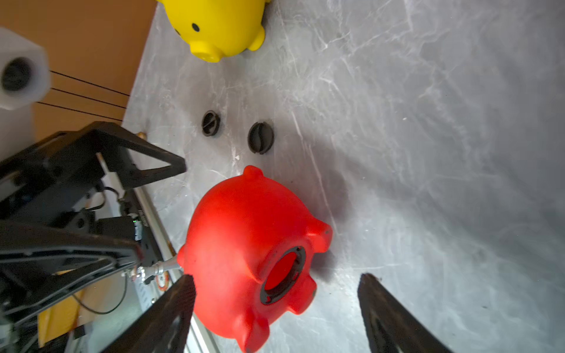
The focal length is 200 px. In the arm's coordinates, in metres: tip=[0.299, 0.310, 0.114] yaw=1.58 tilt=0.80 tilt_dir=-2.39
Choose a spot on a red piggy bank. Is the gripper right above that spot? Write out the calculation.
Red piggy bank: at (256, 237)
Going straight down, the gripper lands at: (341, 243)
Error right in the image ~ -0.028 m
Error up in the image ~ 0.015 m
Image right, in the arm's axes = (cos(yaw), sin(yaw)) = (cos(1.58), sin(1.58)) = (-0.009, 1.000)
Image up, in the arm's axes = (-sin(yaw), cos(yaw)) = (-1.000, -0.009)
Move = error right * image right + error up * image up = -0.028 * (-0.009, 1.000) + 0.015 * (-1.000, -0.009) = (-0.015, -0.028) m
New position = tip + move = (0.299, 0.310) + (-0.015, -0.028) = (0.284, 0.282) m
Length of the move = sqrt((-0.015)**2 + (-0.028)**2) = 0.032 m
Lined up (within 0.02 m)? 0.032 >= 0.02, so no
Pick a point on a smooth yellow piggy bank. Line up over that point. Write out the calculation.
Smooth yellow piggy bank: at (220, 27)
Going straight down, the gripper lands at: (341, 243)
Error right in the image ~ -0.092 m
Error up in the image ~ 0.192 m
Image right, in the arm's axes = (cos(yaw), sin(yaw)) = (cos(1.58), sin(1.58)) = (-0.009, 1.000)
Image up, in the arm's axes = (-sin(yaw), cos(yaw)) = (-1.000, -0.009)
Move = error right * image right + error up * image up = -0.092 * (-0.009, 1.000) + 0.192 * (-1.000, -0.009) = (-0.191, -0.094) m
New position = tip + move = (0.299, 0.310) + (-0.191, -0.094) = (0.108, 0.216) m
Length of the move = sqrt((-0.191)**2 + (-0.094)**2) = 0.213 m
Lined up before moving (within 0.02 m)? 0.213 >= 0.02, so no
